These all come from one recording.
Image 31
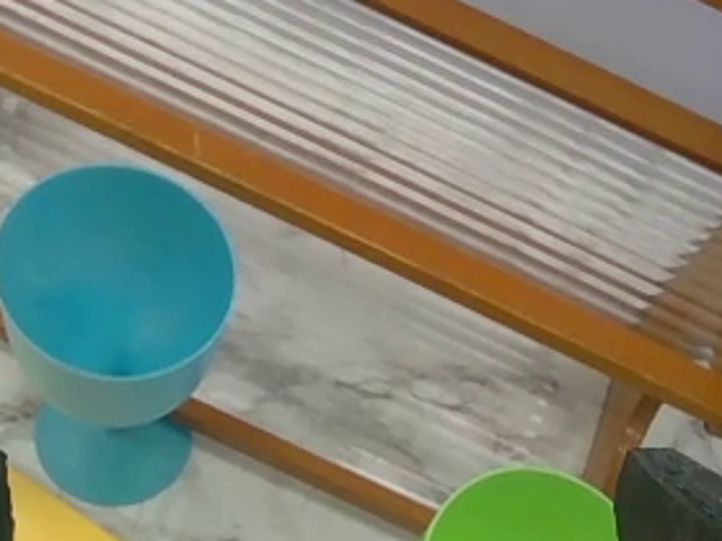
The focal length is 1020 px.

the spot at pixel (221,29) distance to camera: 62 cm.
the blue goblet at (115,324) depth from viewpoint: 42 cm.
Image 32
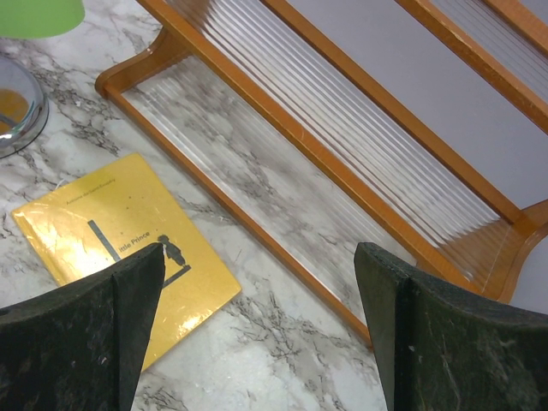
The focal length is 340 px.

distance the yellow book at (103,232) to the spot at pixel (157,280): 27 cm.
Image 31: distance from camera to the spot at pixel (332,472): 48 cm.
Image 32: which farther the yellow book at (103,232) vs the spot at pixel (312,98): The spot at pixel (312,98).
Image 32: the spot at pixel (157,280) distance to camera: 14 cm.
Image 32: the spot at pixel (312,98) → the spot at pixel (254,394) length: 44 cm.
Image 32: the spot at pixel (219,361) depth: 37 cm.
